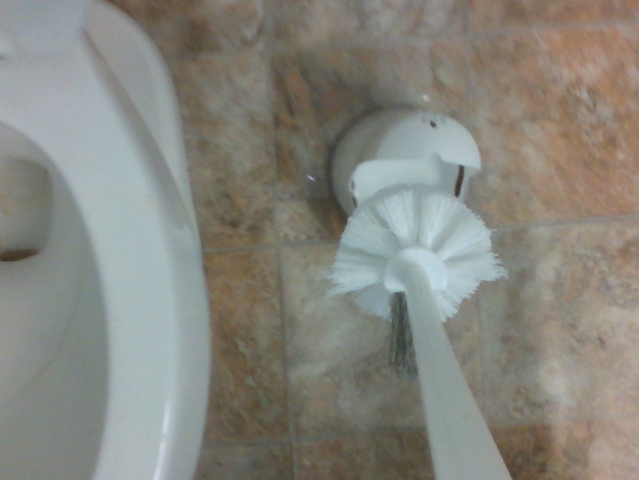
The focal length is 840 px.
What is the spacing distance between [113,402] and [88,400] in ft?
0.42

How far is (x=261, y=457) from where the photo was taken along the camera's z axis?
832mm

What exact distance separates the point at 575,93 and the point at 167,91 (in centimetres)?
39.5

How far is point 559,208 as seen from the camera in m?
0.83

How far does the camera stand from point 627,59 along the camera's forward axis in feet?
2.73

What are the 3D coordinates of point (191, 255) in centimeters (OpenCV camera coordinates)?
(-7.7, 0.9, 50.2)

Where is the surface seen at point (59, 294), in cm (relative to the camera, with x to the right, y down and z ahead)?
(-20.7, 4.3, 66.8)

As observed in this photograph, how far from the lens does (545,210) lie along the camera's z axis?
83.1 centimetres

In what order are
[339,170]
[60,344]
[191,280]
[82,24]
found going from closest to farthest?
[82,24] → [191,280] → [60,344] → [339,170]

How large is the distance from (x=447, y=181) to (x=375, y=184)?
7.5 cm

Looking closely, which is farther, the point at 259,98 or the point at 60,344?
the point at 259,98

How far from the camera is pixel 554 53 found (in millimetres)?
829

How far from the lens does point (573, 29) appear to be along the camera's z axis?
2.719ft

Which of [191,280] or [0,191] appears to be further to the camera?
[0,191]

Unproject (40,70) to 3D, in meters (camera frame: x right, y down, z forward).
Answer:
(-0.151, -0.092, 0.456)

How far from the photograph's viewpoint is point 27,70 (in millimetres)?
456

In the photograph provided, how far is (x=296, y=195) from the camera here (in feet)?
2.71

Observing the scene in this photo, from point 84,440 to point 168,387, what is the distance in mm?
135

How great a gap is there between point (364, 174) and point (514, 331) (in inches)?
9.65

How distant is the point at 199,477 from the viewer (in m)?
0.83

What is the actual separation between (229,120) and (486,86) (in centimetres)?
25.3

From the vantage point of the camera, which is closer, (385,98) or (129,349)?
(129,349)

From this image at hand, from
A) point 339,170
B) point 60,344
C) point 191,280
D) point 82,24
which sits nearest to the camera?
point 82,24
